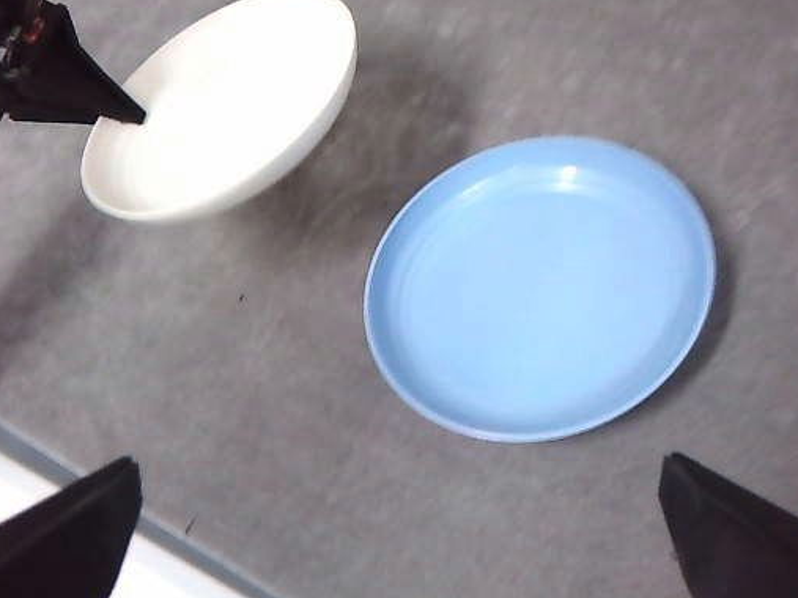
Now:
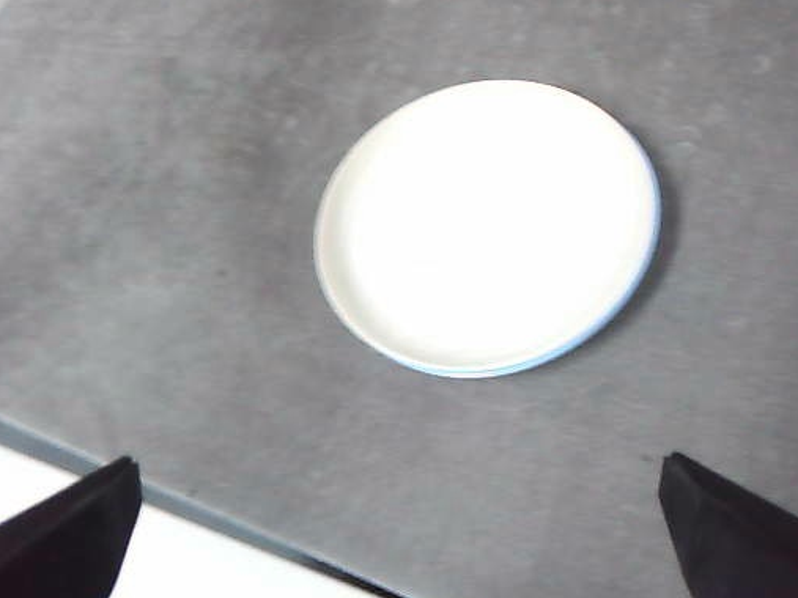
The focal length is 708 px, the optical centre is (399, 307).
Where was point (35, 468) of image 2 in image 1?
[30, 479]
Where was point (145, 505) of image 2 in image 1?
[139, 534]
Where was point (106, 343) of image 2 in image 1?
[117, 359]
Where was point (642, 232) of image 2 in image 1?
[690, 307]
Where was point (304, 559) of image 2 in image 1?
out of view
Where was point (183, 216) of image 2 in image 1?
[209, 234]
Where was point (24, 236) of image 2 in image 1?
[46, 237]
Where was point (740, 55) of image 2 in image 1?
out of view
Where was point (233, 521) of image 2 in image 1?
[228, 566]
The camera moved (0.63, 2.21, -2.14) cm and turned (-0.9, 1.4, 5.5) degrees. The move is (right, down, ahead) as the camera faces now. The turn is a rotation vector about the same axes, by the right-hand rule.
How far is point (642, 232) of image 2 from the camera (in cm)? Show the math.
Match in image 1: (690, 307)
Lens distortion: small
Corrected for the turn = (690, 307) rotated by (0.9, -1.4, -5.5) degrees = (668, 269)
Disparity in y = 269 - 232 = 37 px
Pixels from centre = 269 - 307 = -38 px
Depth = (focal length * move down - pixels from centre * move ahead) / disparity = (708 * 2.21 - (-38) * (-2.14)) / 37 = (1564.68 - 81.32) / 37 = 1483.36 / 37 = 40.1 cm
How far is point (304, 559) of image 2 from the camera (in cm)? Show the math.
Match in image 1: out of view, so can't triangulate
Estimated depth ≈ 41.3 cm
